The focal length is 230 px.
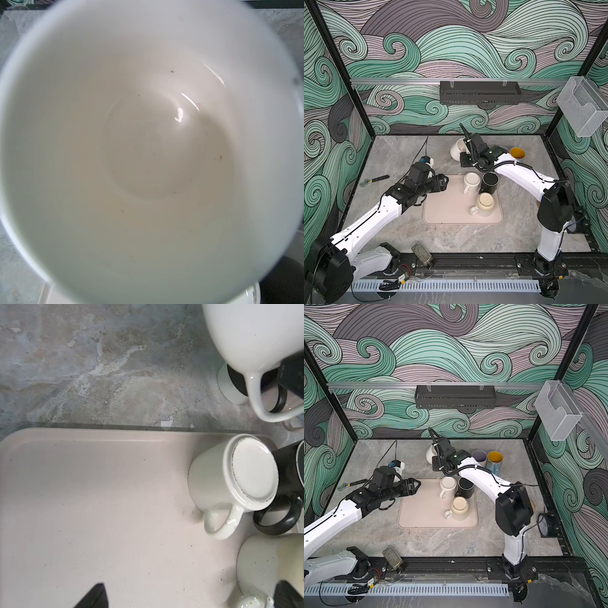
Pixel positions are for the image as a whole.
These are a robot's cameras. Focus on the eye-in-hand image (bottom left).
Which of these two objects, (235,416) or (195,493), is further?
(235,416)

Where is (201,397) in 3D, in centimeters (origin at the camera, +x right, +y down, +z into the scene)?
(7.9, -8.4, 35.3)

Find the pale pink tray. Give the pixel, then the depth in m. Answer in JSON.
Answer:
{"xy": [78, 514], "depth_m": 0.249}

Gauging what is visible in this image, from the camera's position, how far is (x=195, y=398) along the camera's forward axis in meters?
0.35

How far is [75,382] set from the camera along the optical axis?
28.9 cm

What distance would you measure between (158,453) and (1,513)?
0.16 meters

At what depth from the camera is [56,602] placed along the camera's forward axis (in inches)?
8.80

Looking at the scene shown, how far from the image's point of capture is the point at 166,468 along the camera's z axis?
0.30 m

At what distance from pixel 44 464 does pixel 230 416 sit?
266 millimetres

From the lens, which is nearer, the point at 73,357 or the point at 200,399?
the point at 73,357

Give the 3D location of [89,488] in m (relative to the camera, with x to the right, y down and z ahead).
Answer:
(-0.063, 0.032, 0.260)

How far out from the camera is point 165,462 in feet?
0.98

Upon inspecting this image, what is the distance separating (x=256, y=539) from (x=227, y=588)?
68 mm

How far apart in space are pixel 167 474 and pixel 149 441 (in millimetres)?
45

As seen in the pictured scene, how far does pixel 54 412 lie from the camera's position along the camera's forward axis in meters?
0.27

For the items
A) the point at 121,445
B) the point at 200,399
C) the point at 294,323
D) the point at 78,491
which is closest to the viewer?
the point at 294,323

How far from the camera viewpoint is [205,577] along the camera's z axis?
27.5 centimetres

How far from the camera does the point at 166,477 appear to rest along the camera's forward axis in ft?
0.96
